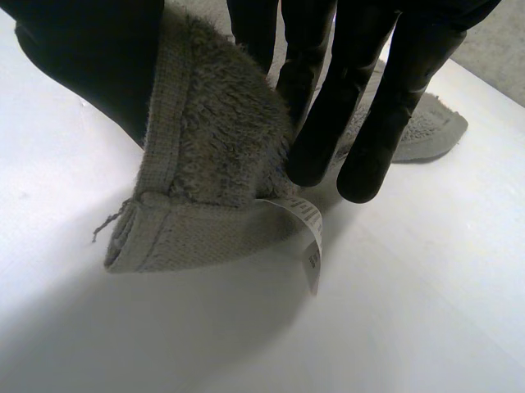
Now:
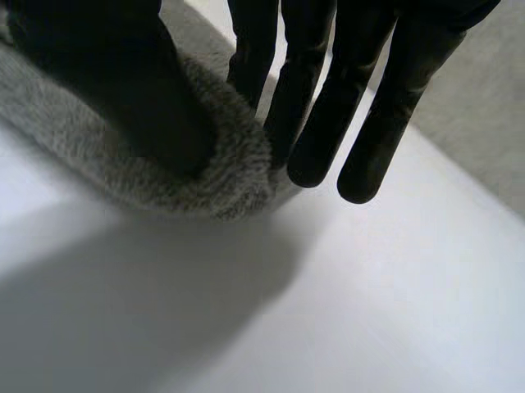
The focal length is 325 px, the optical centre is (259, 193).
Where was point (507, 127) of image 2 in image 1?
out of view
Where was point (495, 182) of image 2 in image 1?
out of view
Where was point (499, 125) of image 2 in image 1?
out of view
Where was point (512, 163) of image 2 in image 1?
out of view
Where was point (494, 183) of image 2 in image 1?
out of view
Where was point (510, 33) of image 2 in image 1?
out of view
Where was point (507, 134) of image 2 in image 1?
out of view
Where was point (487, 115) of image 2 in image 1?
out of view
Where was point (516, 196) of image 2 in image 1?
out of view
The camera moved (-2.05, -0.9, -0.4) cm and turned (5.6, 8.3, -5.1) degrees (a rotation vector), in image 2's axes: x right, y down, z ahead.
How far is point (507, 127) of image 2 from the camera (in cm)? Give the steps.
Same point in image 1: out of view, so can't triangulate
Depth ~ 56.3 cm
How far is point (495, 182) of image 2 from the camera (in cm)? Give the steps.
Same point in image 1: out of view, so can't triangulate
Depth ~ 59.6 cm
